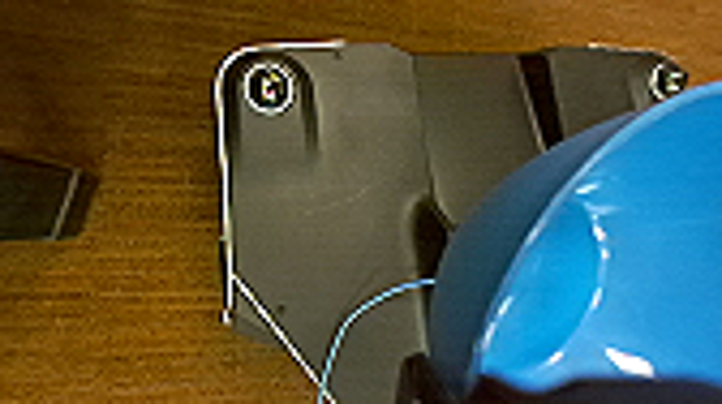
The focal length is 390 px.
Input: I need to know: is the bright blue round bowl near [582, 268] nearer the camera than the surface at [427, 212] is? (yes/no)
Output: yes
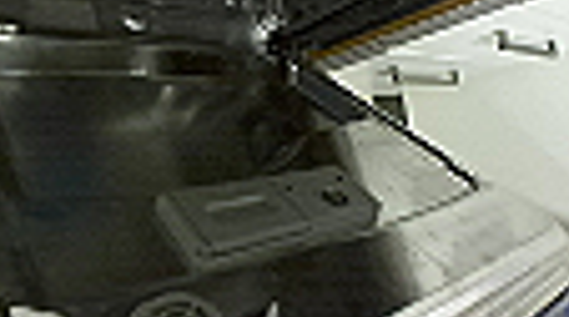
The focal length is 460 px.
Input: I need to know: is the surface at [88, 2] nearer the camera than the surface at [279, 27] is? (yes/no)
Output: yes
